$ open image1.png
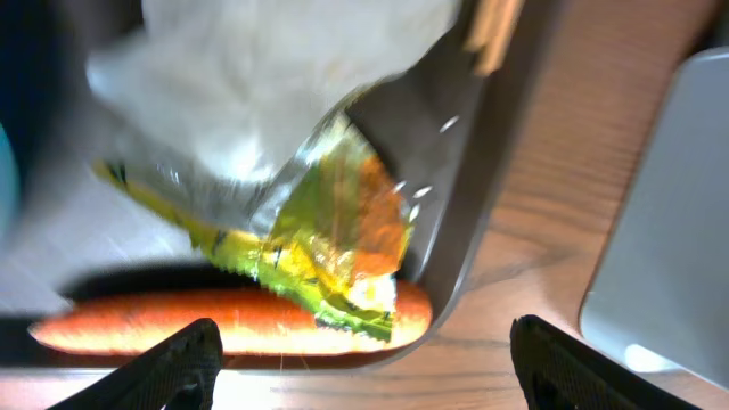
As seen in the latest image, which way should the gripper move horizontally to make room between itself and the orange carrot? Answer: right
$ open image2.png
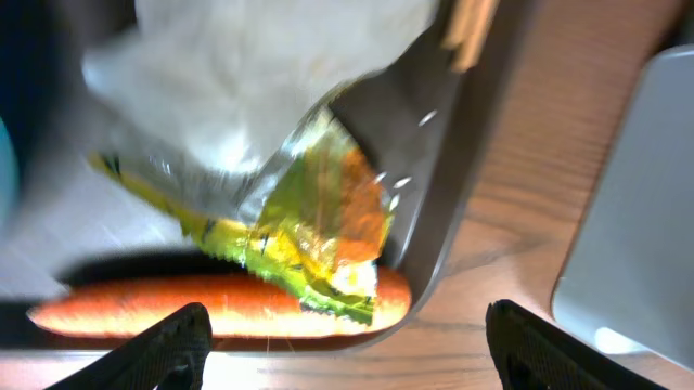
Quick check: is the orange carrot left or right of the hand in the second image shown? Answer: left
